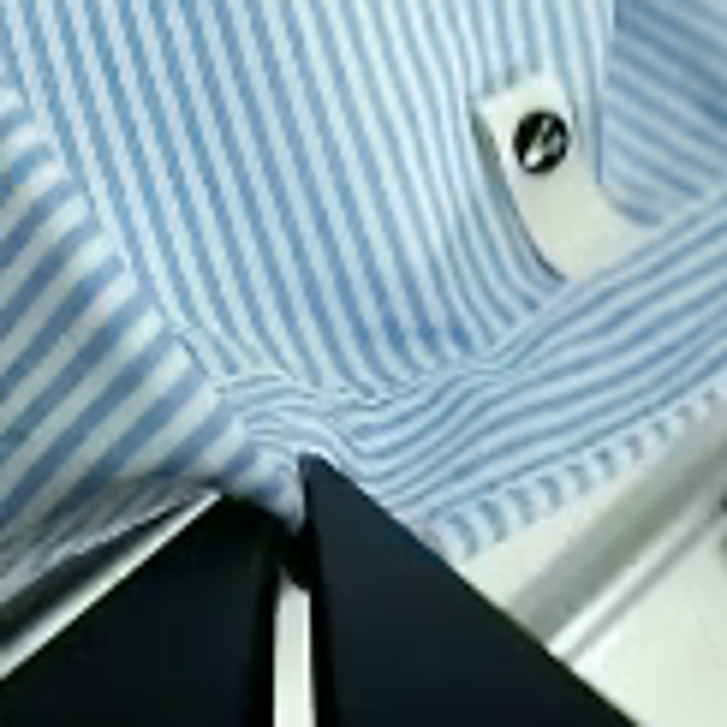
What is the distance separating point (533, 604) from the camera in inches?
20.60

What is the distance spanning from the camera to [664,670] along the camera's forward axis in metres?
0.555

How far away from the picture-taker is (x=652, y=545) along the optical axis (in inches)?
21.77

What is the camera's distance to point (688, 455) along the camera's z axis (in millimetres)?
562

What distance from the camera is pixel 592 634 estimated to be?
537 mm

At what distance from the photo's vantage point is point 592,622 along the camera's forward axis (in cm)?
53.7

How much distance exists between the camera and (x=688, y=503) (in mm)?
562

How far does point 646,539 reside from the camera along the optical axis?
21.73 inches
